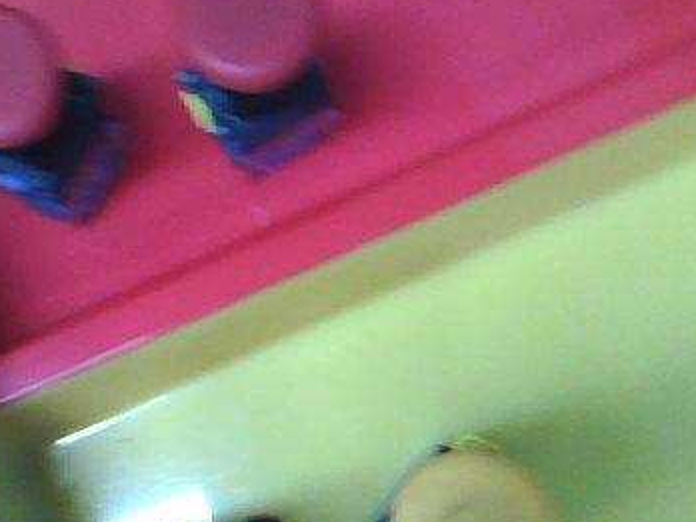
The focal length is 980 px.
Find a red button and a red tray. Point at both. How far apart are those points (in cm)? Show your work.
Red button: pixel (249, 3), depth ≈ 24.9 cm
Red tray: pixel (517, 17), depth ≈ 32.2 cm
Gap in the image plane ≈ 9.1 cm
Depth gap = 32.2 - 24.9 = 7.3 cm
Straight-line distance = √(gap in the image plane² + depth gap²) = √(9.1² + 7.3²) = 11.7 cm
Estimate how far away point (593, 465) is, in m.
0.30
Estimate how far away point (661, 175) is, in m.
0.31
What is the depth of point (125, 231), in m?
0.33
